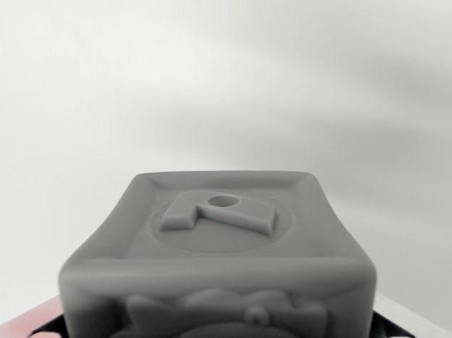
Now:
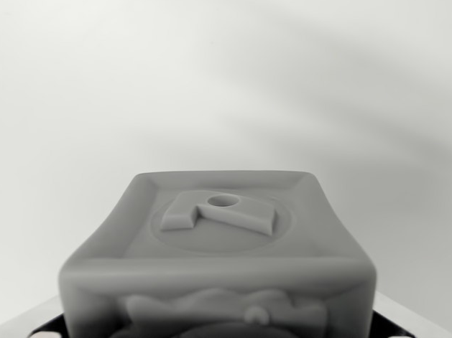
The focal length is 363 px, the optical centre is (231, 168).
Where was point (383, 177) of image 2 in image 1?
out of view
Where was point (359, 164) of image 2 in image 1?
out of view
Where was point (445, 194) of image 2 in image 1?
out of view
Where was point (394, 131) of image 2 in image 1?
out of view
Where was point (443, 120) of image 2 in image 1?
out of view
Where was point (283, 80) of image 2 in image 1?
[397, 240]
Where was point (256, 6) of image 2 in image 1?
[372, 190]
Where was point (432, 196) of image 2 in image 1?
out of view
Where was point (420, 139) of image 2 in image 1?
out of view
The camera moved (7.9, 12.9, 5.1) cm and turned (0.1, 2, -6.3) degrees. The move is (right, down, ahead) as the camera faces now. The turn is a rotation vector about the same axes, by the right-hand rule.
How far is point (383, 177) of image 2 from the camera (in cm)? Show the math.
Match in image 1: out of view, so can't triangulate
Estimated depth ≈ 26.0 cm
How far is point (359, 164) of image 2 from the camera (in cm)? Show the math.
Match in image 1: out of view, so can't triangulate
Estimated depth ≈ 25.7 cm
